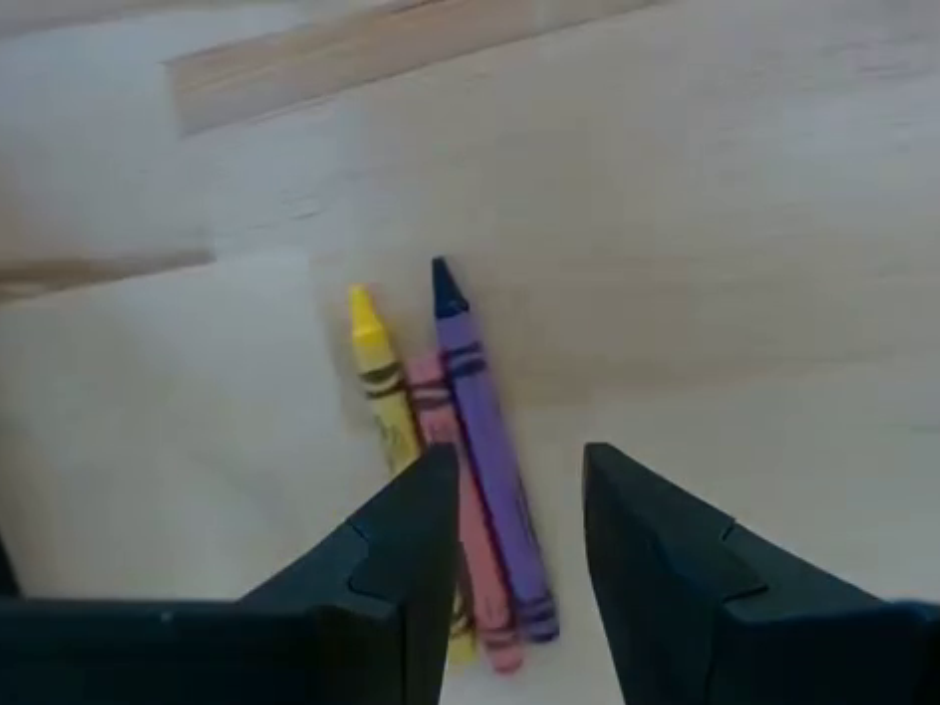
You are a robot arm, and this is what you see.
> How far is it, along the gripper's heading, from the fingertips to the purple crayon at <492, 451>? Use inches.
1.4
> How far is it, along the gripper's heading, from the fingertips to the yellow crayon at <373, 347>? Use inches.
1.7
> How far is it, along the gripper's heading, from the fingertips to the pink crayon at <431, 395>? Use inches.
1.6
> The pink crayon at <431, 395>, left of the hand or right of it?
left
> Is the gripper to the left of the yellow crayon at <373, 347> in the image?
nope
